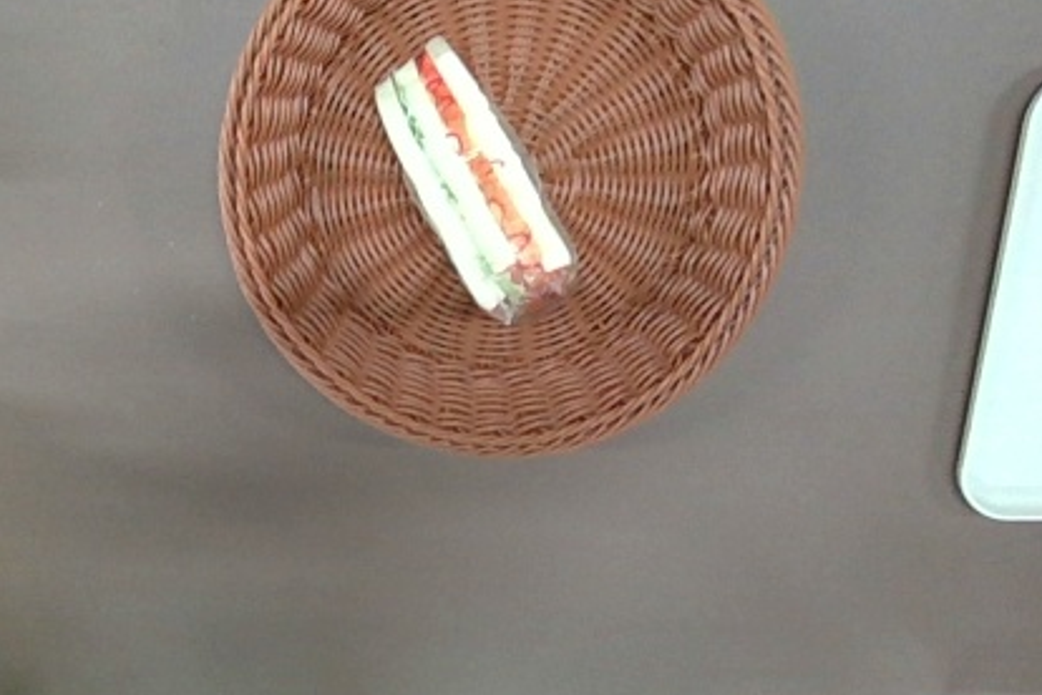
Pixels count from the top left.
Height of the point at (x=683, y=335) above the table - 4.1 cm
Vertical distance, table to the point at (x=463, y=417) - 4.3 cm
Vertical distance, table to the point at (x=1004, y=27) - 0.0 cm
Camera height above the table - 55.9 cm
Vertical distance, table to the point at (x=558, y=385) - 2.7 cm
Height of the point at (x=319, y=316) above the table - 3.3 cm
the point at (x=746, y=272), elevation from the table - 5.5 cm
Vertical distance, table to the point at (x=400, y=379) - 3.1 cm
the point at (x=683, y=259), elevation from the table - 1.8 cm
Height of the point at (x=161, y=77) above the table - 0.0 cm
